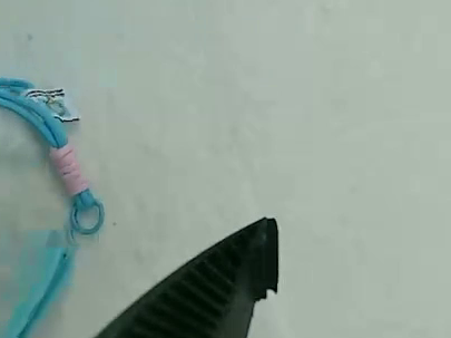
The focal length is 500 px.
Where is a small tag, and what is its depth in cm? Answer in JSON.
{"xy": [54, 99], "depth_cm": 33.0}
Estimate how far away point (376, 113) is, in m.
0.348
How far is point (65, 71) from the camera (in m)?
0.335
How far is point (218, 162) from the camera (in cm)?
33.2
